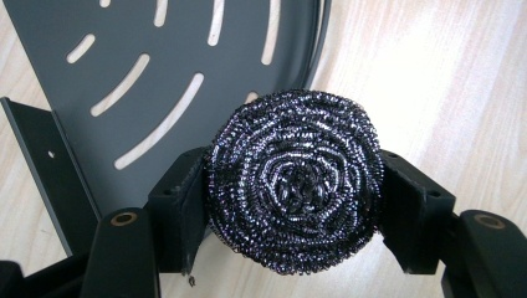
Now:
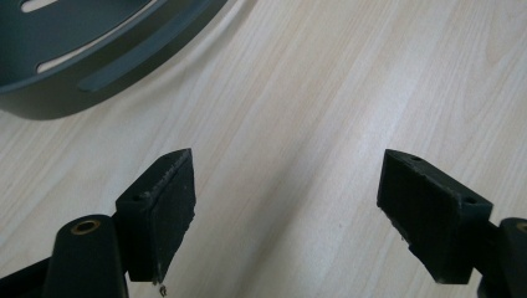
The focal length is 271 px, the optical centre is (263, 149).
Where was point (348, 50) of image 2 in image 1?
hidden
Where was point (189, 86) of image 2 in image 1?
hidden
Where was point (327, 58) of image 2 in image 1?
hidden
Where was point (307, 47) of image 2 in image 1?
hidden
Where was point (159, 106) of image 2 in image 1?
hidden
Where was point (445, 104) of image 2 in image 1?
[484, 196]
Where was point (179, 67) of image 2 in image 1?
hidden
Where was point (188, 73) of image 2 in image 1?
hidden
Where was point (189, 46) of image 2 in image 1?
hidden
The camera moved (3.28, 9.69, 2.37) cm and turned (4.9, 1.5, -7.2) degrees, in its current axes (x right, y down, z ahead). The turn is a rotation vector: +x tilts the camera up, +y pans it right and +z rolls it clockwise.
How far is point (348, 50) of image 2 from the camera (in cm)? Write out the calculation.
In image 1: hidden, so can't triangulate
Depth ~ 16.7 cm
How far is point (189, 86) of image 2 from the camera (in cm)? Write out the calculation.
In image 1: hidden, so can't triangulate
Depth ~ 15.7 cm
